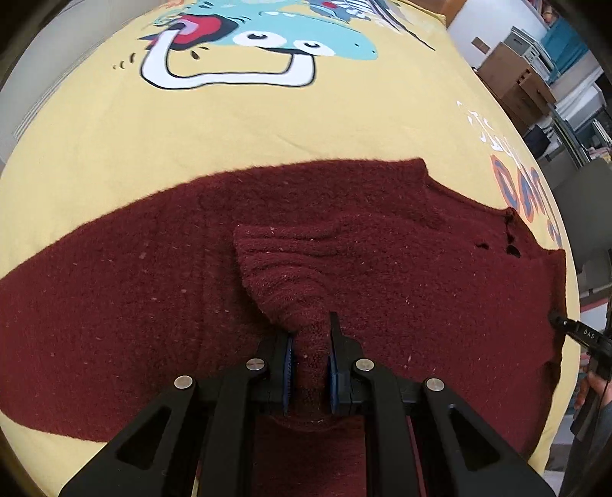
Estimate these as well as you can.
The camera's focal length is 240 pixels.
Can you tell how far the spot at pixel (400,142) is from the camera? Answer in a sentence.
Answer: From where the picture was taken, the spot at pixel (400,142) is about 21.6 cm away.
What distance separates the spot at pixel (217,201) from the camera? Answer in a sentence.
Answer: The depth at the spot at pixel (217,201) is 13.5 cm.
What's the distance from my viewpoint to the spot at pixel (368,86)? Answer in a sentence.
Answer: Along the camera's viewing axis, the spot at pixel (368,86) is 24.6 cm out.
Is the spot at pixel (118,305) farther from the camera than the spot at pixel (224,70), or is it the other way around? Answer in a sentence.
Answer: Comparing the spot at pixel (224,70) and the spot at pixel (118,305), the more distant object is the spot at pixel (224,70).
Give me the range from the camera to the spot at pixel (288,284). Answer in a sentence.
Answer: The spot at pixel (288,284) appears at a camera distance of 11.7 cm.
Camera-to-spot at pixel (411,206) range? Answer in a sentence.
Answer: Relative to the camera, the spot at pixel (411,206) sits at a depth of 16.8 cm.
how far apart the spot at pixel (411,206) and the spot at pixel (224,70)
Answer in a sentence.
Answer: The real-world distance between the spot at pixel (411,206) and the spot at pixel (224,70) is approximately 25.9 cm.
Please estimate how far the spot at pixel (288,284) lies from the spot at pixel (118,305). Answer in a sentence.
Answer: The spot at pixel (118,305) lies at a distance from the spot at pixel (288,284) of about 10.8 cm.
